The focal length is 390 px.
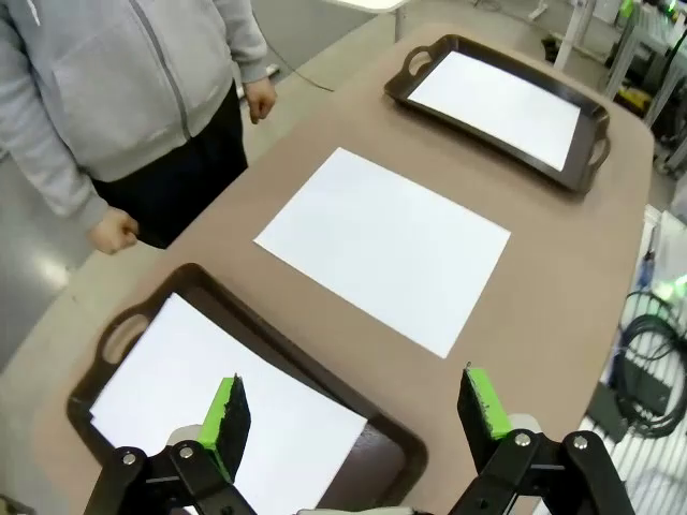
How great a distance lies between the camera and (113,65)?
1.437 ft

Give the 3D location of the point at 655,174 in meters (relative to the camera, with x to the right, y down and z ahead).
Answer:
(1.826, -0.505, 1.693)

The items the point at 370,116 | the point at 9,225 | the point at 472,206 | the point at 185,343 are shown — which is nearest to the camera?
the point at 185,343

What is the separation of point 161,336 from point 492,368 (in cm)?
42.2

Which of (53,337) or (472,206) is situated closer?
(472,206)

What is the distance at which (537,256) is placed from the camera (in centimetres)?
50.3

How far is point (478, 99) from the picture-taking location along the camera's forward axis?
0.645m

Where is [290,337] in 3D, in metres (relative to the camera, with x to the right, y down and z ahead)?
(-0.063, 0.094, 0.467)

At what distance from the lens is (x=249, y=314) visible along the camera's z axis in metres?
0.456

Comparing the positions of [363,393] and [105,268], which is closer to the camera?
[363,393]

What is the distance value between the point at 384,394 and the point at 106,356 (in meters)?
0.366

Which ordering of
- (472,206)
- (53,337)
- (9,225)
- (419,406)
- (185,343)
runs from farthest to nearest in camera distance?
(9,225), (53,337), (472,206), (185,343), (419,406)

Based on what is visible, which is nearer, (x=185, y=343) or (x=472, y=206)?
(x=185, y=343)

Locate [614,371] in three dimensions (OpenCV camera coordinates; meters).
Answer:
(0.477, 0.194, 0.542)

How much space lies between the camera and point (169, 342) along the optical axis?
462 mm

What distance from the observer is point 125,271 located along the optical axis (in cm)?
151.5

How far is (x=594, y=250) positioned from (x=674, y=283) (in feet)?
1.067

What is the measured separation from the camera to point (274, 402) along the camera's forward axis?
0.426 meters

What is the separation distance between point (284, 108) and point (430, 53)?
54.40 inches

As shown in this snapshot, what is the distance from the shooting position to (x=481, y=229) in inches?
20.73

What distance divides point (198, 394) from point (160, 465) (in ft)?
1.246

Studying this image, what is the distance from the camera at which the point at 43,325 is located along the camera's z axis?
141.1 cm

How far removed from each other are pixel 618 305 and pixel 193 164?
2.533ft
